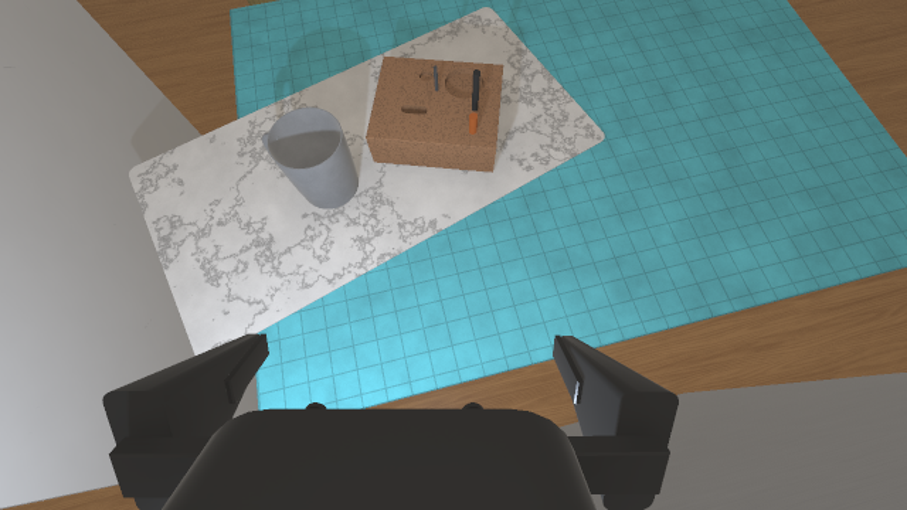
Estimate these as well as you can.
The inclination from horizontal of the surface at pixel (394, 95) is 0°.
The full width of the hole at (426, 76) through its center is 2 centimeters.
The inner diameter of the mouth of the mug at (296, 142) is 9 centimeters.
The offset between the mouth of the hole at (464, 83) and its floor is 1 centimeter.
